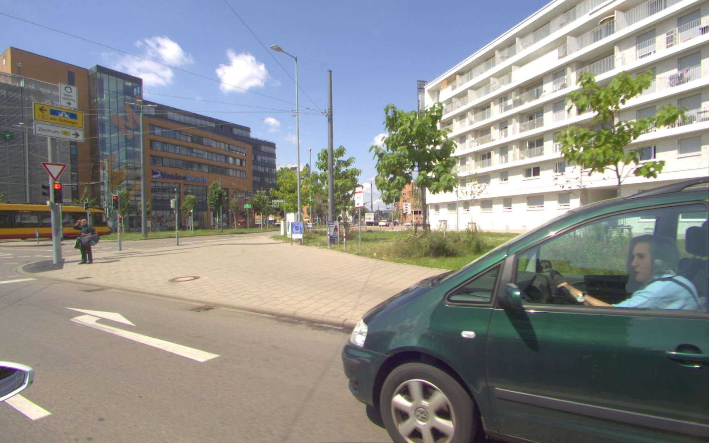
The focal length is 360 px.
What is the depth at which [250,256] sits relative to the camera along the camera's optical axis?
14.4 m

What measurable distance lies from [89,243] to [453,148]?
47.9ft

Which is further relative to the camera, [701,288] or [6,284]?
[6,284]

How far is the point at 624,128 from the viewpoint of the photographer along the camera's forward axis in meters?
9.63

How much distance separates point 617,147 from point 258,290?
33.0ft

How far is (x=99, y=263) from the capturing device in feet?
46.2

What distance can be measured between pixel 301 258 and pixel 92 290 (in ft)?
20.7

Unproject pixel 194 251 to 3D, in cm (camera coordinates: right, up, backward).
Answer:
(-811, -111, -1828)

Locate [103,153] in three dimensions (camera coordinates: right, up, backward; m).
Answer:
(-46.54, 13.36, -67.17)

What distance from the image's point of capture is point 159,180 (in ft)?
259

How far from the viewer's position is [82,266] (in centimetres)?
1325

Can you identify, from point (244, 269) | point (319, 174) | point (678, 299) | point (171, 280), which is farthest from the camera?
point (319, 174)

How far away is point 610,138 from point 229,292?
10.5m

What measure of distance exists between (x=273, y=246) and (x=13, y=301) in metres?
12.9

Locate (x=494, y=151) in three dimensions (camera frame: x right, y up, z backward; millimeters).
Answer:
(16432, 8642, -42646)

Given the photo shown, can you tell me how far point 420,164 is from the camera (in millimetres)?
13778

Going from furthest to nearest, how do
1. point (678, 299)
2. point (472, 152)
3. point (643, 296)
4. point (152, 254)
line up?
point (472, 152)
point (152, 254)
point (643, 296)
point (678, 299)

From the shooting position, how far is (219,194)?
43.2 metres

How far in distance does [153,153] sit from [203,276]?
79.9m

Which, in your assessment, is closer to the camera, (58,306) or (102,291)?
(58,306)

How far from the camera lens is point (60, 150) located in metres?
59.3

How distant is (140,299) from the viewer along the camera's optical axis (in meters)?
7.78

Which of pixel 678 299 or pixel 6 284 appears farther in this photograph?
pixel 6 284
